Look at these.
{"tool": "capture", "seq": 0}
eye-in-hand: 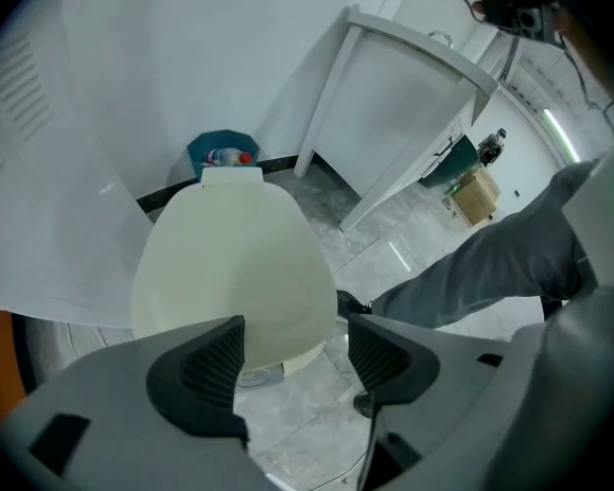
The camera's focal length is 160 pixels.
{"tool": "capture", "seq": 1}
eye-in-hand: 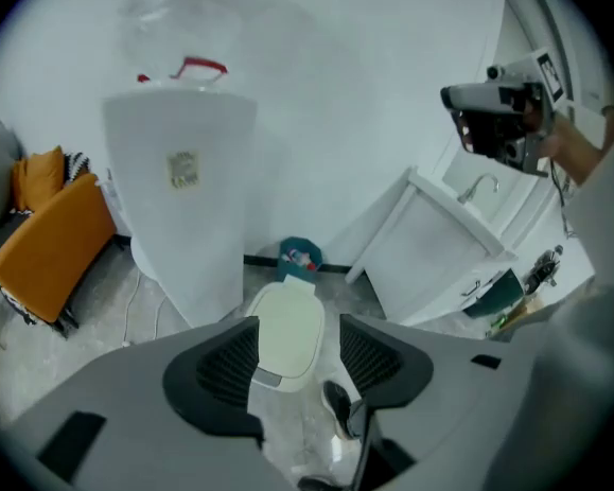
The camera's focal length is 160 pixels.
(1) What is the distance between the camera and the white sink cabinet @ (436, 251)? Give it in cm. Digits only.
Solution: 56.0
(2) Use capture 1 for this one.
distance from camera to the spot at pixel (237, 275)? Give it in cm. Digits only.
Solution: 60.3
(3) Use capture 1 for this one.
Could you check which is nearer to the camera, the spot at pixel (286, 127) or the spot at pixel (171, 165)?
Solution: spot at pixel (171, 165)
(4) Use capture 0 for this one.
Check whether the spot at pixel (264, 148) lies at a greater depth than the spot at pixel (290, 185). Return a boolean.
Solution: false
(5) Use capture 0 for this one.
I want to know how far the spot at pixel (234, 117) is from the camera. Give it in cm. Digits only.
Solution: 43.4
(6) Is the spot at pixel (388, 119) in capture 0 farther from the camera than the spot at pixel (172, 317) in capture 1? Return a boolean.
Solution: false
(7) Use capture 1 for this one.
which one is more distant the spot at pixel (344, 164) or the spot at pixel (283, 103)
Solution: spot at pixel (344, 164)
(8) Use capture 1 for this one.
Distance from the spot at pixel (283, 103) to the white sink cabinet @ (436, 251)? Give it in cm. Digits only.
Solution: 80.4
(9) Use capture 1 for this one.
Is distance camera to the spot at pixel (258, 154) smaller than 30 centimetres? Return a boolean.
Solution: false
